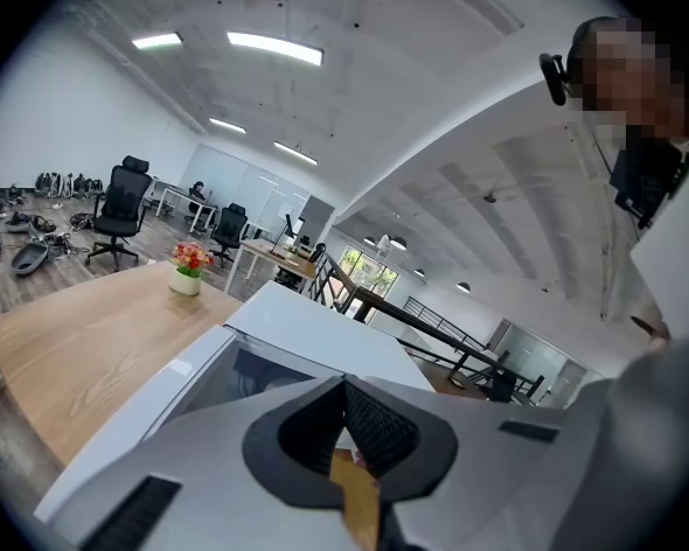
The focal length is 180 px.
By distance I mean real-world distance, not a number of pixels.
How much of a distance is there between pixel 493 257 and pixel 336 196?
15.854ft

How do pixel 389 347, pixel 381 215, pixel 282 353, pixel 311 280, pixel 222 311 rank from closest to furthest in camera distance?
pixel 282 353 → pixel 389 347 → pixel 222 311 → pixel 311 280 → pixel 381 215

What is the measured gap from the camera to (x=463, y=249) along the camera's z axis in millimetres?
4819

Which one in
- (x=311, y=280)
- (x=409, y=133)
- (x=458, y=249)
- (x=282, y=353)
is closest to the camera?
(x=282, y=353)

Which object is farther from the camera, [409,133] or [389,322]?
[389,322]

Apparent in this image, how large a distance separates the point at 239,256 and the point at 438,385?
2311mm

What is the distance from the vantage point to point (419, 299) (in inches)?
234.20

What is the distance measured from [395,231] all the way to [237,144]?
5697mm

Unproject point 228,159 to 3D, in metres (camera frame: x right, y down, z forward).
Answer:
(-3.279, -3.389, 4.005)

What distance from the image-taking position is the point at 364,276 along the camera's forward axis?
5664 millimetres

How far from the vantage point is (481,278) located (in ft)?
16.635

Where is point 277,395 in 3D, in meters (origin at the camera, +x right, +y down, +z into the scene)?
(-0.034, 0.061, 0.075)

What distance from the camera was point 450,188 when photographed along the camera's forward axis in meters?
3.092

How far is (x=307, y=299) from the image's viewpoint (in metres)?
0.481

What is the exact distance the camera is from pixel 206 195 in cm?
400.0

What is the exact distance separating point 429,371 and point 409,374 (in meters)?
1.133

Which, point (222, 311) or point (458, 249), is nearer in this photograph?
point (222, 311)

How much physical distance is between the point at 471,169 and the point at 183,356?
3718 mm

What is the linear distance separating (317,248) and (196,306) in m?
2.556

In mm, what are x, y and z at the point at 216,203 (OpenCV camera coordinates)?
(-3570, -2076, 4134)

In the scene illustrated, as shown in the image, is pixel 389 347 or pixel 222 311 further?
pixel 222 311

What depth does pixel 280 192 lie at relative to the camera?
4.641 meters

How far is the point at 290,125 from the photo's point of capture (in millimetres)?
3399
